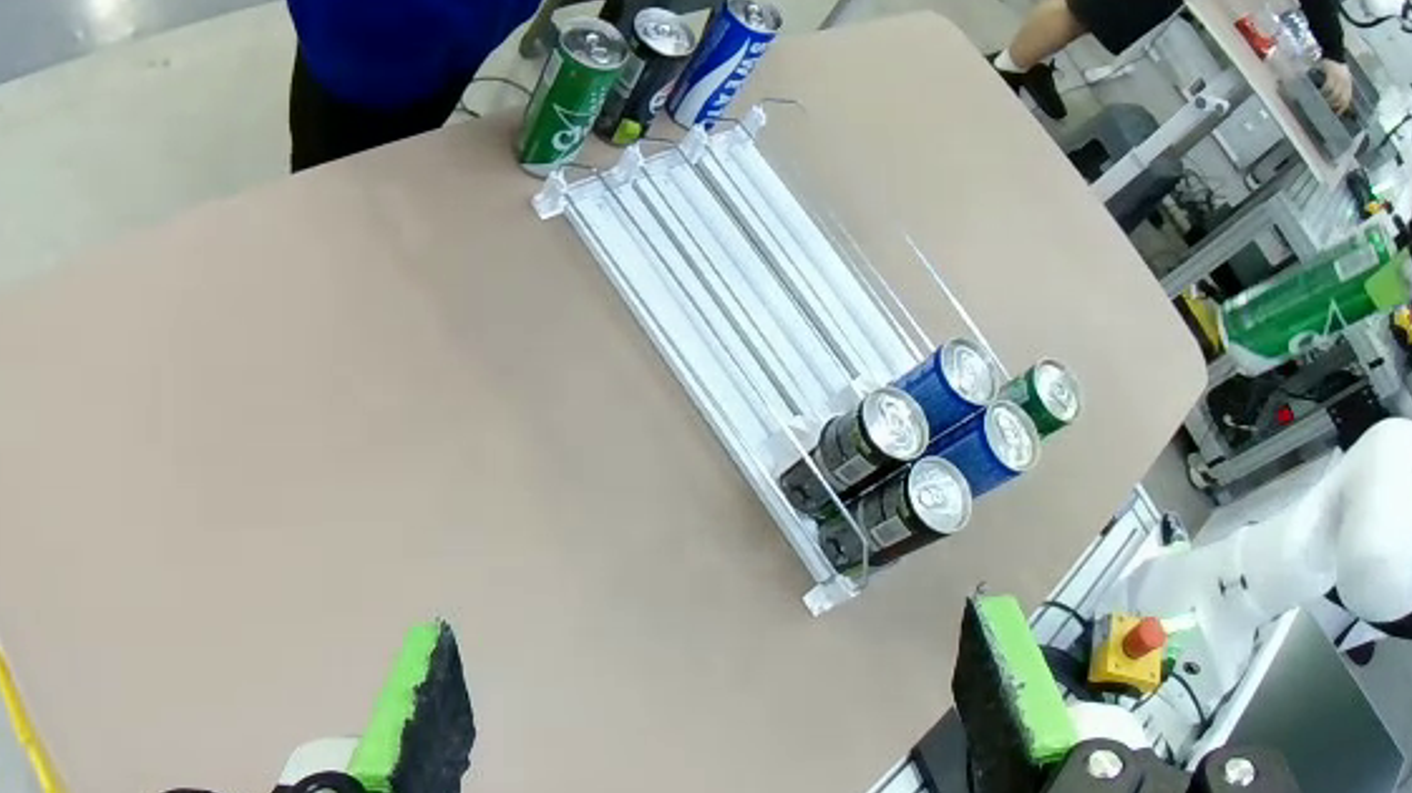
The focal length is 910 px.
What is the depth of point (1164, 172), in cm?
207.9
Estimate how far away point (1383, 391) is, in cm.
179.3
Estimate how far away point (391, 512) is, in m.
0.552
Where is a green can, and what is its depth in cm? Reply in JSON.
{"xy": [1050, 391], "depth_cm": 62.3}
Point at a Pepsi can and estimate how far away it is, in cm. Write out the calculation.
Location: (950, 383)
Edge pixels: (931, 355), (971, 416)
Apparent span = sqrt((971 - 931)^2 + (416 - 355)^2) = 73 px
True span ≈ 5.0 cm
Depth = focal length * true span / apparent span = 910 * 5.0 / 73 = 62.3 cm
